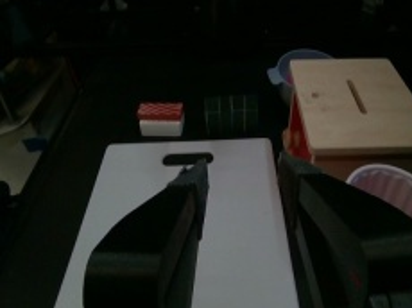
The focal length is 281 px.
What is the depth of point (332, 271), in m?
0.108
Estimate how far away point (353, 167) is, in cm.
31.7
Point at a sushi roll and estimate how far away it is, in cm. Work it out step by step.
Position in the image: (233, 106)
Edge pixels: (205, 116), (256, 116)
Apparent size = 256 − 205 = 51 px
Actual size ≈ 8.6 cm
Depth = focal length × actual size / apparent size = 281 × 8.6 / 51 = 47.4 cm
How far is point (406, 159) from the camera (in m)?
0.306
